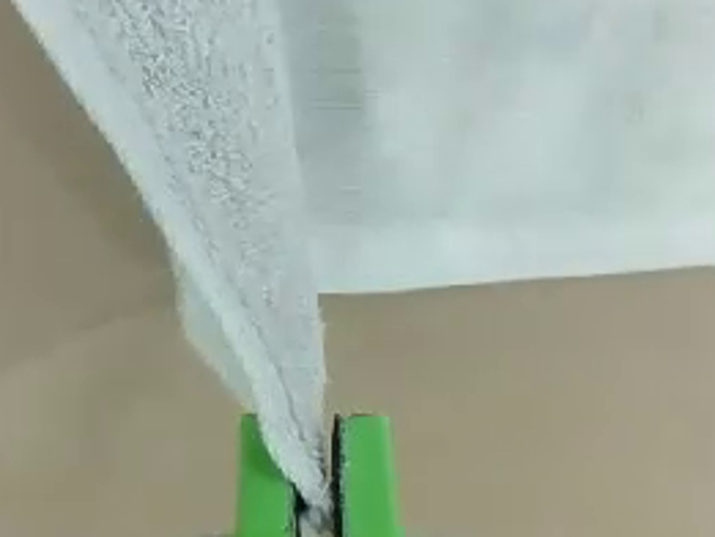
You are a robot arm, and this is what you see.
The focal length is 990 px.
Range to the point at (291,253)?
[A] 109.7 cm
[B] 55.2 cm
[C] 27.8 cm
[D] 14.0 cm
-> D
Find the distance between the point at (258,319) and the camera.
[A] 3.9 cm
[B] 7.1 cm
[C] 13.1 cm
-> C
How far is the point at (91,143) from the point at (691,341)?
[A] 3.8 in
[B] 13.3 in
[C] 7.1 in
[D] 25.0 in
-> C
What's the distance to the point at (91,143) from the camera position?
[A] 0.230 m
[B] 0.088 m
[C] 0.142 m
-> A
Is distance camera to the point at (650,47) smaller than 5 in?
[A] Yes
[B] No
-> B
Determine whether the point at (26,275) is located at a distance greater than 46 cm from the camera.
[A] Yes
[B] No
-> B
